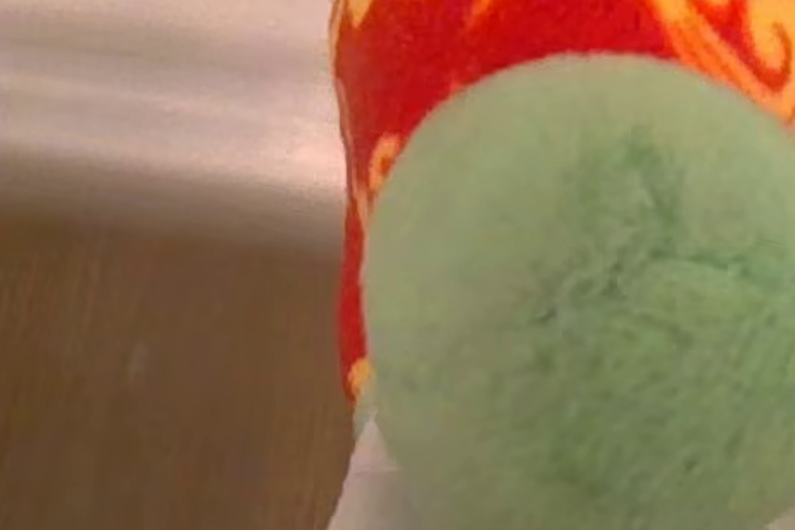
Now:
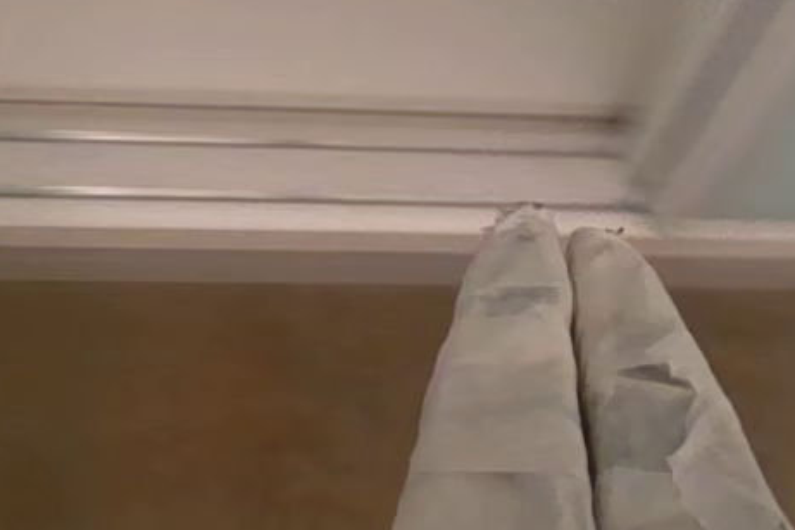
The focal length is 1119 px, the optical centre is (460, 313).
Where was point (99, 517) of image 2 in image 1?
[272, 467]
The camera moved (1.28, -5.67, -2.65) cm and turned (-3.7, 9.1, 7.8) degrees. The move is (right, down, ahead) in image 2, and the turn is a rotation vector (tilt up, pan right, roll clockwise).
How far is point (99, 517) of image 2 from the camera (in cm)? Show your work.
Match in image 1: (272, 467)
Lens distortion: small
Corrected for the turn = (272, 467) rotated by (3.7, -9.1, -7.8) degrees = (104, 436)
Disparity in y = 436 - 517 = -81 px
Pixels from centre = 436 - 313 = 123 px
Depth = (focal length * move down - pixels from centre * move ahead) / disparity = (1119 * (-5.67) - 123 * (-2.65)) / (-81) = (-6344.73 - (-325.95)) / (-81) = -6018.78 / (-81) = 74.3 cm
